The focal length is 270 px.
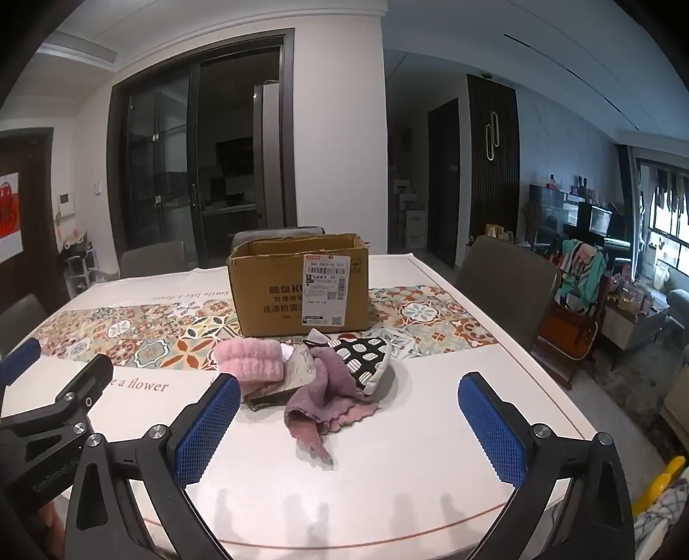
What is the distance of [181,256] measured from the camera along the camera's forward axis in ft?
2.949

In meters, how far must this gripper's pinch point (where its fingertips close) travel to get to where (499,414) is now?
0.075

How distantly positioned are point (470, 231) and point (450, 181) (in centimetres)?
77.6

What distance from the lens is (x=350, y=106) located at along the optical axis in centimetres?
136.0

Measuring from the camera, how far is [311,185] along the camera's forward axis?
155.2cm

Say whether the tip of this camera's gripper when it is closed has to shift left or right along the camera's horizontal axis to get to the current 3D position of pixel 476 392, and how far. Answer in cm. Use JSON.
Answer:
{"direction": "right", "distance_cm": 4.8}

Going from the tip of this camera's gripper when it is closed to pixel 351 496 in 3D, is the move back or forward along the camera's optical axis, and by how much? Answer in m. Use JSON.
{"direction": "forward", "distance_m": 0.073}

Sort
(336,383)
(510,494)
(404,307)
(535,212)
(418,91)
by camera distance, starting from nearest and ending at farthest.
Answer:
(510,494) < (336,383) < (404,307) < (535,212) < (418,91)

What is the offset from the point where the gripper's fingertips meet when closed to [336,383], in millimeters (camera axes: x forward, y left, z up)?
(180, 15, -67)

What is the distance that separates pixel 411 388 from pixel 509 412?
0.284 meters

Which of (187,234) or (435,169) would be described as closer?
(187,234)

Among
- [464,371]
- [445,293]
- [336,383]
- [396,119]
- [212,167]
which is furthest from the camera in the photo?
[396,119]

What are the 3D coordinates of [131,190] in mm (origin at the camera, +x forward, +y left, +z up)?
(1454, 1718, 847)

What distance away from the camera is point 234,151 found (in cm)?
316.7

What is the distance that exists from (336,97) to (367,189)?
2.156 ft

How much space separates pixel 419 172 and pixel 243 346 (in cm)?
399.4

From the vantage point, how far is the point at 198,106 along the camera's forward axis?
1304 millimetres

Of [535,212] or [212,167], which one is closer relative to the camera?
[535,212]

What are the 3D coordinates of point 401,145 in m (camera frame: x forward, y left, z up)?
(3.693, -0.840, 2.407)

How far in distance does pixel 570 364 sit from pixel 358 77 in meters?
2.193

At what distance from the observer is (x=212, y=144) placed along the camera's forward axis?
3.036 meters

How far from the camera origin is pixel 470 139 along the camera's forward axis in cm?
216.4

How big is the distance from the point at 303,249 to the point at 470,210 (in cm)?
249.0

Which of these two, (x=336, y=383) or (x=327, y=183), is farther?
(x=327, y=183)

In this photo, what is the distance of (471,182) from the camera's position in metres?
2.337

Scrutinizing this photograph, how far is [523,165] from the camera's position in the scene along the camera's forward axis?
2255mm

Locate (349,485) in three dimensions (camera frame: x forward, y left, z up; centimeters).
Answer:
(21.3, -0.1, -18.5)
